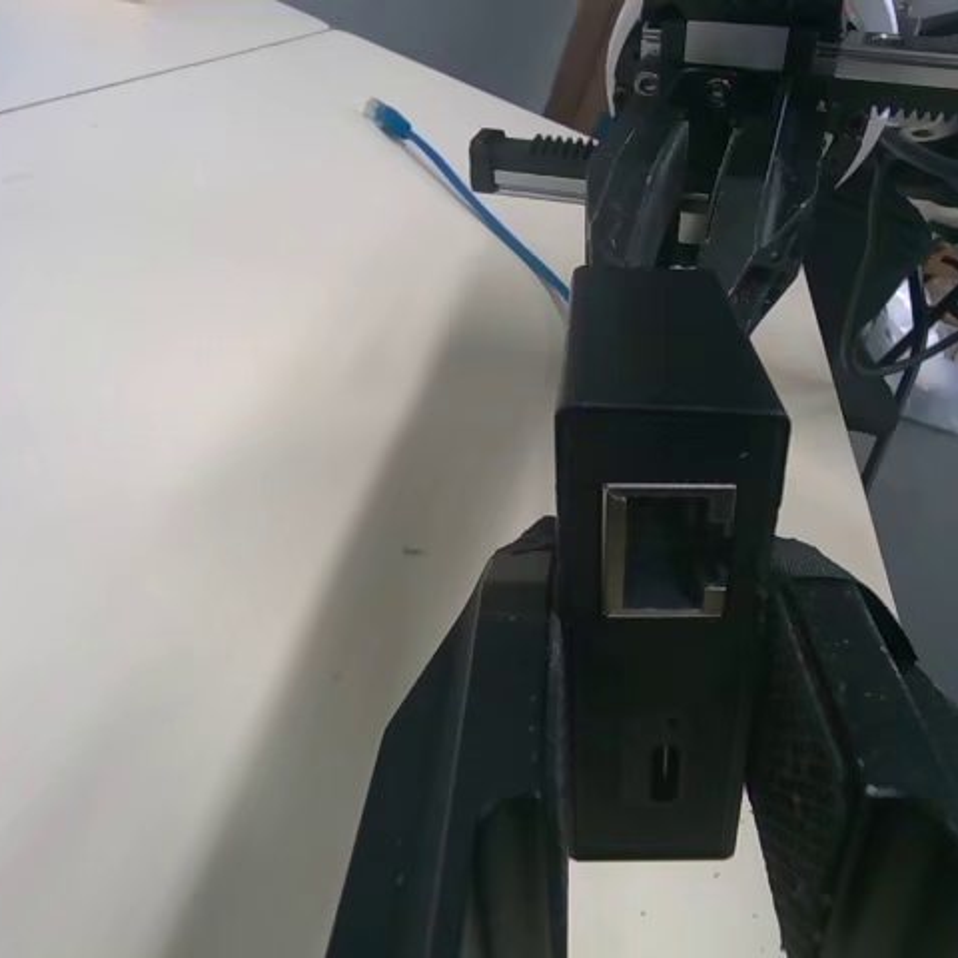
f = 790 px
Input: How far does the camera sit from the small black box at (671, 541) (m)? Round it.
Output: That's 0.07 m.
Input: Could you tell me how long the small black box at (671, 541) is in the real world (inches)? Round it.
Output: That's around 3 in.
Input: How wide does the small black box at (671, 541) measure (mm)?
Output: I'd estimate 19 mm.
